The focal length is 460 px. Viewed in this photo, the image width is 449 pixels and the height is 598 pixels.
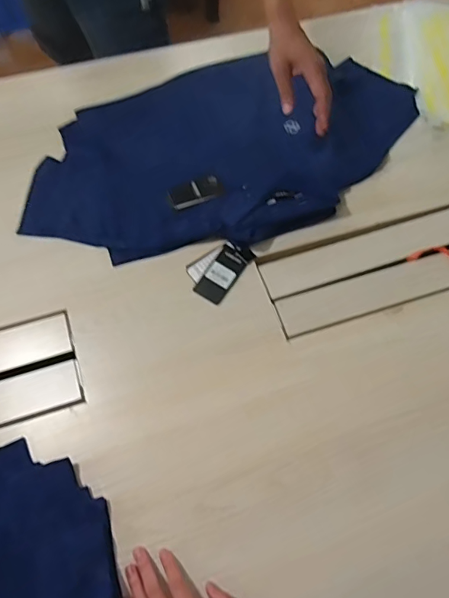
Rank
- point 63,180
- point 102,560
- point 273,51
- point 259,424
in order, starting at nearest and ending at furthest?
point 102,560 → point 259,424 → point 273,51 → point 63,180

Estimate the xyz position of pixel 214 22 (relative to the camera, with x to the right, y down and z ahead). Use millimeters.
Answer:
(-47, -1248, 2088)

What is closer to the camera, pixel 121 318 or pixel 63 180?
pixel 121 318

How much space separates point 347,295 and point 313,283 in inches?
2.19

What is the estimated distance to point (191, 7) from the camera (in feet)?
6.74

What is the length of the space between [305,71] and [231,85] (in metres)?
0.19

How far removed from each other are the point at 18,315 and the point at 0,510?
0.890ft

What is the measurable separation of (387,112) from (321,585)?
2.586ft

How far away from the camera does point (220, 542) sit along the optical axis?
22.52 inches

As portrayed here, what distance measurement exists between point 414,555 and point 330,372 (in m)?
0.25

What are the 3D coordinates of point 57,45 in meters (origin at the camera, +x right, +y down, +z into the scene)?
(-0.454, -0.689, 1.257)

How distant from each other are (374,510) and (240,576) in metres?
0.20

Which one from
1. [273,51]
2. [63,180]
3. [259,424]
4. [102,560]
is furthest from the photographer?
[63,180]

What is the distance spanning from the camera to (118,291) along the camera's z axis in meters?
0.71

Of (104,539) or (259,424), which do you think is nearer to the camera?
(104,539)

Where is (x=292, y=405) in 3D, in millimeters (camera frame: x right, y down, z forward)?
(98, 153, 661)

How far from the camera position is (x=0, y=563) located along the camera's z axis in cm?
50.9

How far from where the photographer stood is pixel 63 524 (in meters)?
0.55

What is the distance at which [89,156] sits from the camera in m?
0.81

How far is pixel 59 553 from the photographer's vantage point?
1.742 ft

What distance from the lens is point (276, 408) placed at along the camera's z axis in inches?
25.80

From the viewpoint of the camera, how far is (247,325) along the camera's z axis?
693mm

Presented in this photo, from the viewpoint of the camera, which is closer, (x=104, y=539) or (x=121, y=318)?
(x=104, y=539)
